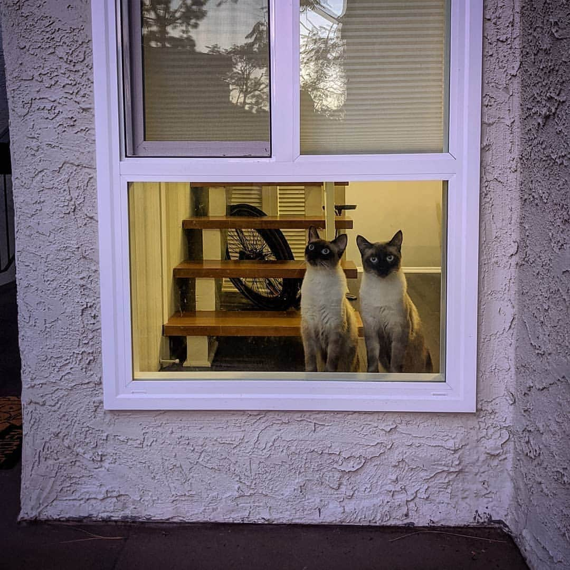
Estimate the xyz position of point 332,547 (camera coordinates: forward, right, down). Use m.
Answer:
(2.56, 0.19, 1.05)

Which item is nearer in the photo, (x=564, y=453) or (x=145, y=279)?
(x=564, y=453)

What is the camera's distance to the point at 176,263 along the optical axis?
2672 millimetres

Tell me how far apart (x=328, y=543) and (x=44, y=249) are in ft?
5.44

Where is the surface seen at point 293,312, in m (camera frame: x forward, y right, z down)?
(2.68, 0.04, 0.11)

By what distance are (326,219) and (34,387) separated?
4.62 feet

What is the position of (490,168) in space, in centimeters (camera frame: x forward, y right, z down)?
(252, 81, -46)

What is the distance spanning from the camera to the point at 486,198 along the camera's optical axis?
8.31 feet

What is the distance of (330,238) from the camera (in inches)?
103

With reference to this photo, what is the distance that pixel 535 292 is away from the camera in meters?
2.38

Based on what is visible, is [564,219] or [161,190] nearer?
[564,219]

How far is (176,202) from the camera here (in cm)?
263

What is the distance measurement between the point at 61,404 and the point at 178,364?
0.51 metres

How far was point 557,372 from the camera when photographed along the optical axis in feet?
7.19

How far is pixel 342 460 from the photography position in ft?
8.73

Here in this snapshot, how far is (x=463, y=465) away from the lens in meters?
2.64

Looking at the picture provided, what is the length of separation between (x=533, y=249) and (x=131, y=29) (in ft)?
5.89

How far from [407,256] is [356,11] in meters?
0.99

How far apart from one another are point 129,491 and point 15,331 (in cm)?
469

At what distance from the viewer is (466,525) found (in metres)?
2.66
